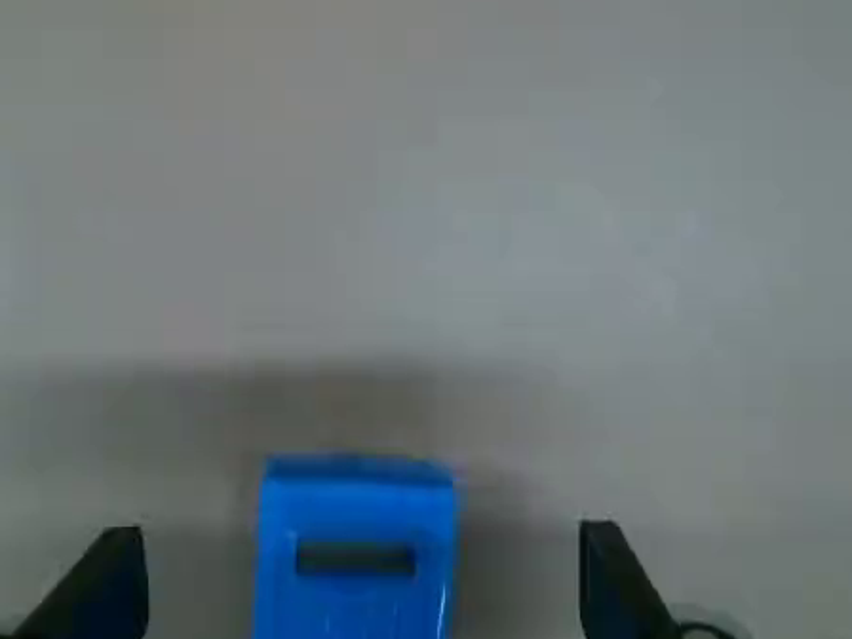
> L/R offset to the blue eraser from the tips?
left by 0.004 m
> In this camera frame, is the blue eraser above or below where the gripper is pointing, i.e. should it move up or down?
down
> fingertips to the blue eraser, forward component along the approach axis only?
roughly 0.024 m
